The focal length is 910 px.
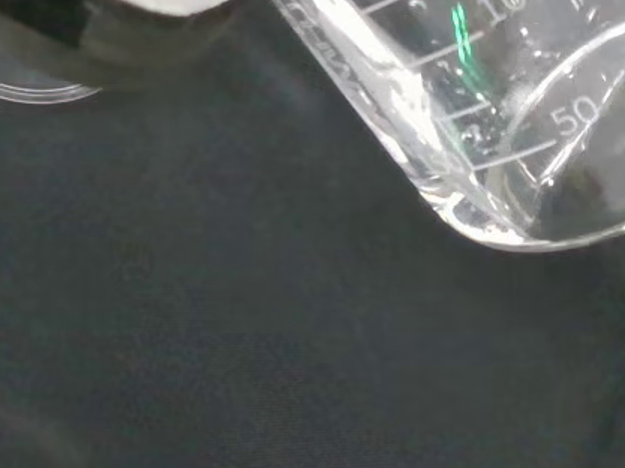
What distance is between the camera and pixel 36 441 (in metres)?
0.21

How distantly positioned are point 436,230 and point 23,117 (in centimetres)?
11.8

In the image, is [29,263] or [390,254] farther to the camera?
[390,254]

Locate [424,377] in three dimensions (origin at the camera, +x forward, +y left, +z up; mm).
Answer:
(252, -31, -39)

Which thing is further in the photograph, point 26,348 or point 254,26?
point 254,26

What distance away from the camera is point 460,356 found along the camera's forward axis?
0.846 feet

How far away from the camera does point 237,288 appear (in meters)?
0.24

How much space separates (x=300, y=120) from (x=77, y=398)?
0.10m

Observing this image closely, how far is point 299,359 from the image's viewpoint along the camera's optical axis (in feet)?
0.79

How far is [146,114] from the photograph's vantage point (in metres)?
0.24

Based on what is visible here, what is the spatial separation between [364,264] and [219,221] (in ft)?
0.14

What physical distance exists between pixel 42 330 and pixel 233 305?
4.8 cm

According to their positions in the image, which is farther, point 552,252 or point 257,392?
point 552,252

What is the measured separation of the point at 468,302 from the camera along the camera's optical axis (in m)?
0.26

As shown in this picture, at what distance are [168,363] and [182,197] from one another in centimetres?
4.4

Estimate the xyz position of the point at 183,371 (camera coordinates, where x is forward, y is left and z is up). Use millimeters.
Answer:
(228, 32, -34)

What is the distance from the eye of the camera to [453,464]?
0.25m

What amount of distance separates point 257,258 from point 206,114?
0.04m

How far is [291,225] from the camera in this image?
25.0 cm

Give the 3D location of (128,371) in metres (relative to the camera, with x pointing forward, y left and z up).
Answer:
(0.223, 0.045, -0.033)

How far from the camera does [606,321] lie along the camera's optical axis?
0.28 m
